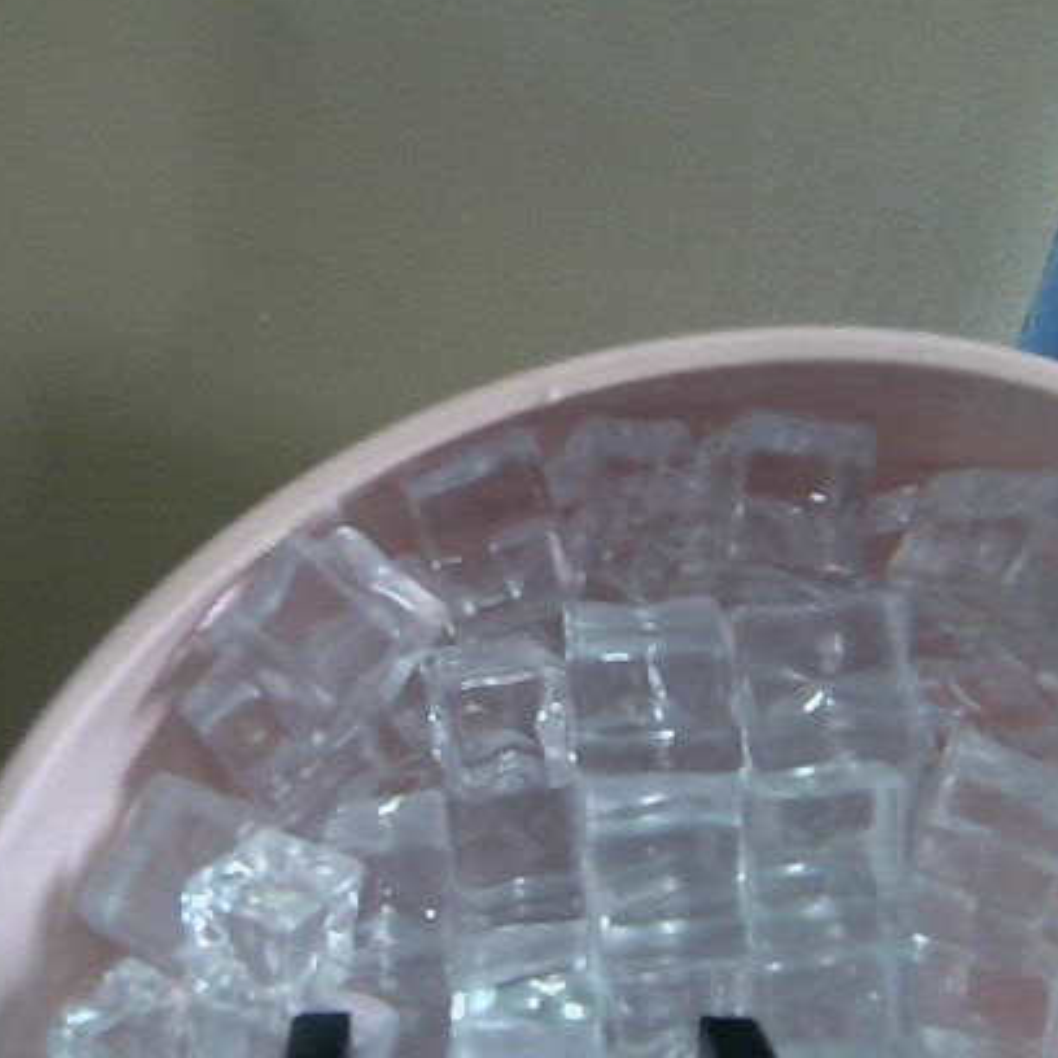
Input: Give me the depth of the pink bowl. No need to be exact.
Output: Approximately 15 cm.
Input: Give me the depth of the ice seen at <654, 670>. No need to be exact.
Output: Approximately 17 cm.
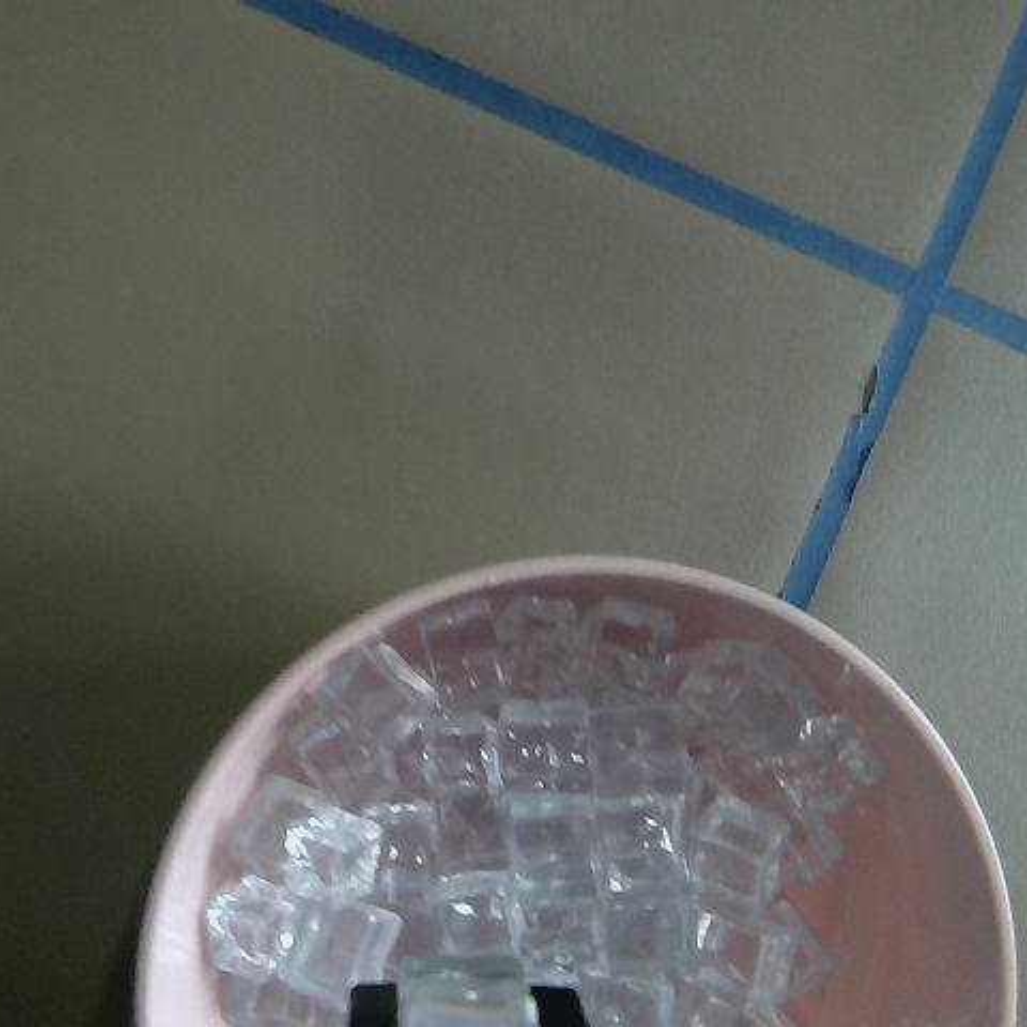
Input: Give me the depth of the pink bowl. No need to be exact.
Output: Approximately 26 cm.
Input: Give me the depth of the ice seen at <251, 918>. No need to be exact.
Output: Approximately 26 cm.
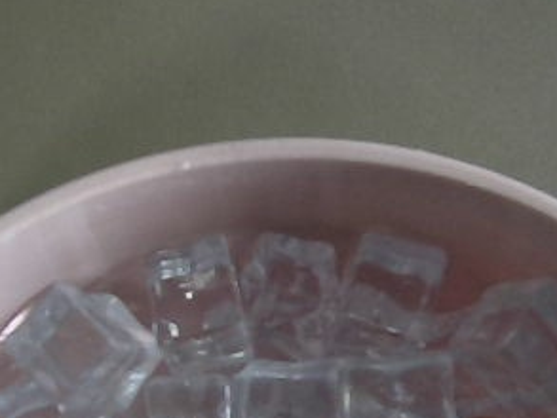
Input: Give me the depth of the ice seen at <194, 282>. No need to be exact.
Output: Approximately 20 cm.
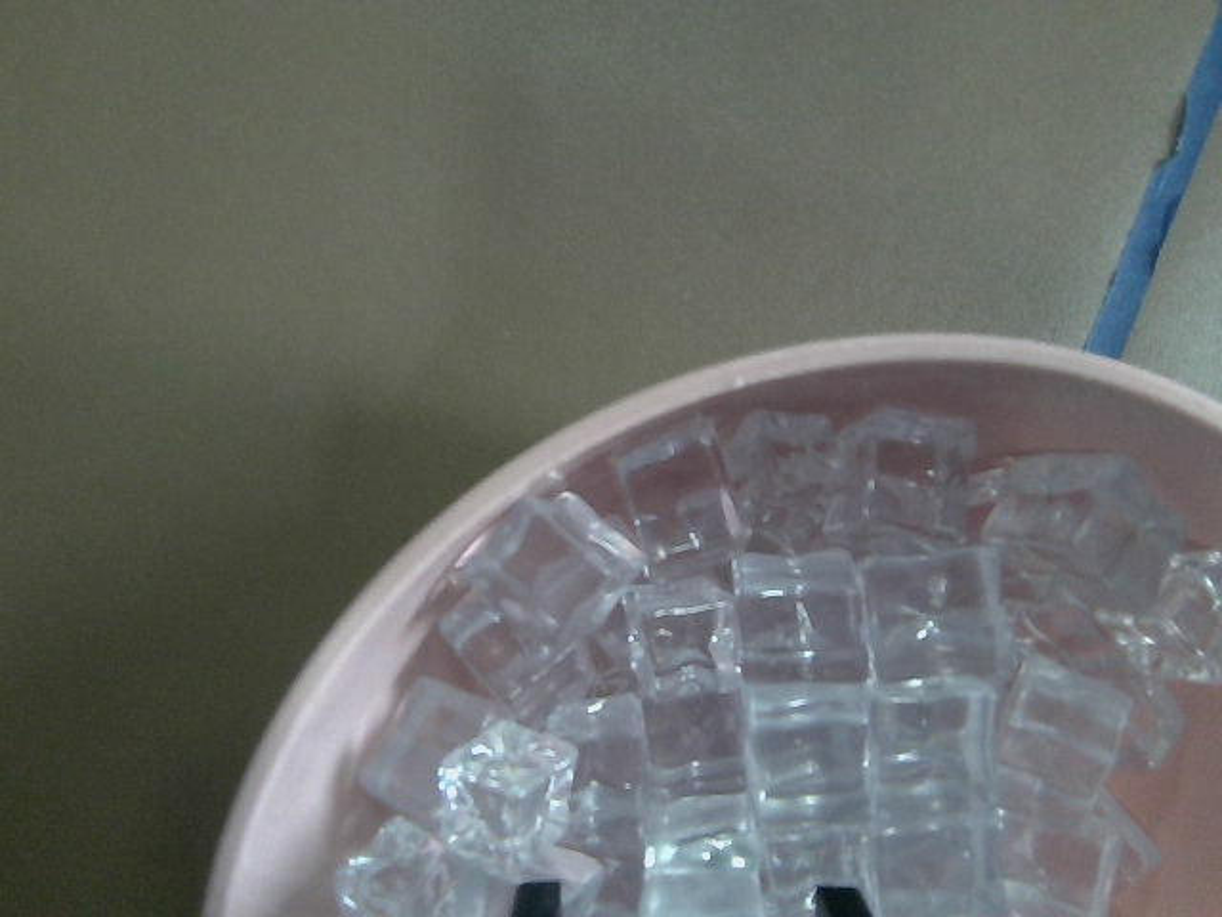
Input: Give me the depth of the ice seen at <799, 602>. No need to be exact.
Output: Approximately 17 cm.
